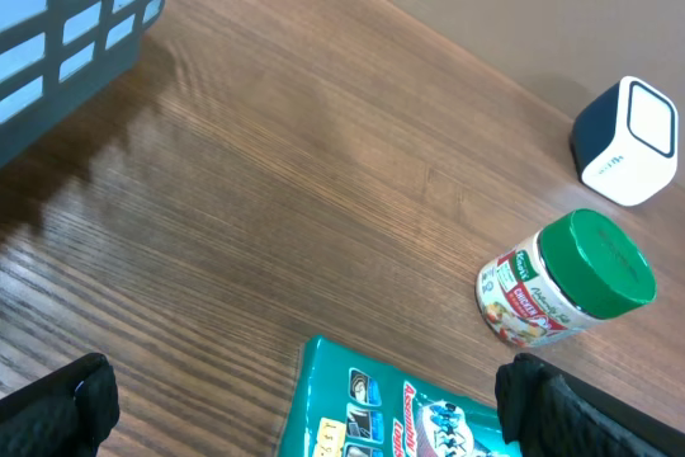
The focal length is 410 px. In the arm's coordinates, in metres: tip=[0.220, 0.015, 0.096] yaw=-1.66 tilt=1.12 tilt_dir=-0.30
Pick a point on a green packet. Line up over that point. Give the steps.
Green packet: at (364, 404)
Spot straight below the gripper: (207, 442)
Error right in the image ≈ 0.069 m
Error up in the image ≈ 0.018 m
Image right, in the arm's axes = (cos(yaw), sin(yaw)) = (cos(-1.66), sin(-1.66)) = (-0.089, -0.996)
Image up, in the arm's axes = (-sin(yaw), cos(yaw)) = (0.996, -0.089)
Move = error right · image right + error up · image up = 0.069 · (-0.089, -0.996) + 0.018 · (0.996, -0.089) = (0.012, -0.070) m
New position = tip + move = (0.220, 0.015) + (0.012, -0.070) = (0.232, -0.055) m
Length of the move = √(0.012² + (-0.070)²) = 0.071 m
Lined up already (within 0.02 m)? 0.071 ≥ 0.02, so no
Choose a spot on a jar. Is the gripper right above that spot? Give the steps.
Jar: at (572, 278)
Spot straight below the gripper: (207, 442)
Error right in the image ≈ 0.180 m
Error up in the image ≈ 0.086 m
Image right, in the arm's axes = (cos(yaw), sin(yaw)) = (cos(-1.66), sin(-1.66)) = (-0.089, -0.996)
Image up, in the arm's axes = (-sin(yaw), cos(yaw)) = (0.996, -0.089)
Move = error right · image right + error up · image up = 0.180 · (-0.089, -0.996) + 0.086 · (0.996, -0.089) = (0.070, -0.187) m
New position = tip + move = (0.220, 0.015) + (0.070, -0.187) = (0.290, -0.172) m
Length of the move = √(0.070² + (-0.187)²) = 0.200 m
Lined up (within 0.02 m)? 0.200 ≥ 0.02, so no
